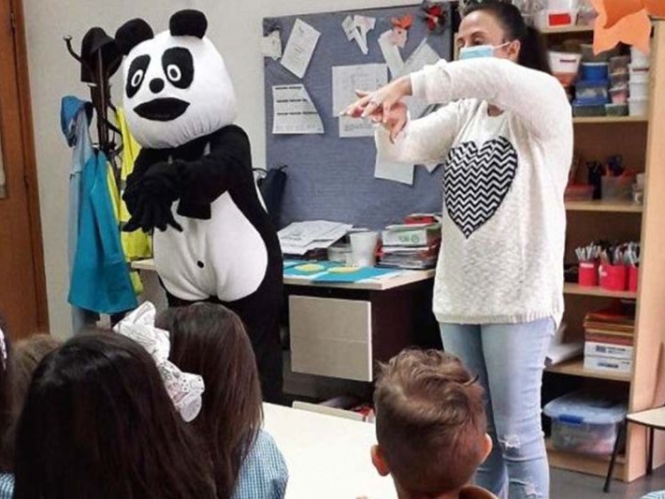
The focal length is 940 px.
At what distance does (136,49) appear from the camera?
10.0 ft

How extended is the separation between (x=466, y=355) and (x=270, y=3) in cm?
230

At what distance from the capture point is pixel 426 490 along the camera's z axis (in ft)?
4.53

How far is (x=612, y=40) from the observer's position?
945 millimetres

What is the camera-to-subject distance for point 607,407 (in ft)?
10.6

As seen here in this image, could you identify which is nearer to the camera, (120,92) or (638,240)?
(638,240)

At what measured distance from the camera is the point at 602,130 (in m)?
3.38

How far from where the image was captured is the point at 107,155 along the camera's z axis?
388 cm

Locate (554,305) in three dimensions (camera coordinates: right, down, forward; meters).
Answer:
(0.49, 0.12, 2.09)

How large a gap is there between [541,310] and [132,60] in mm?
1654

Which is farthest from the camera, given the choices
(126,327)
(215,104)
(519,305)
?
(215,104)

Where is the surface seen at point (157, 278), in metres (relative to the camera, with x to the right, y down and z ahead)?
(-0.75, 0.12, 4.00)

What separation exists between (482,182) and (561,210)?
0.21m

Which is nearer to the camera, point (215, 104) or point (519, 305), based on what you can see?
point (519, 305)

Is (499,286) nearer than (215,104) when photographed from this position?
Yes

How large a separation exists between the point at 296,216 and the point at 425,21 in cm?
99

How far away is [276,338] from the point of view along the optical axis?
121 inches

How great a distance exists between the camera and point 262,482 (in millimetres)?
1524

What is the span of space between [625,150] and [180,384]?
2.42m

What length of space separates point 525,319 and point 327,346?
133cm

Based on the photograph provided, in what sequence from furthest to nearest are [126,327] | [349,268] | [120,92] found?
[120,92]
[349,268]
[126,327]

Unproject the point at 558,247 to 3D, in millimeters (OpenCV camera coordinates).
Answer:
(506, -4, 2105)

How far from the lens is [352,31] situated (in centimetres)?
373
